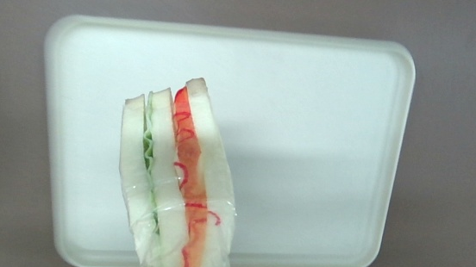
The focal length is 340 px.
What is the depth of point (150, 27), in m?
0.33
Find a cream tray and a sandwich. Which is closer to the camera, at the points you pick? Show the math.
Cream tray: at (318, 147), depth: about 37.9 cm
Sandwich: at (179, 217), depth: about 13.2 cm
Comparison: 13.2 < 37.9
Answer: sandwich
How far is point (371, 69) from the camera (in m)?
0.36
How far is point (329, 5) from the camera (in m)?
0.34
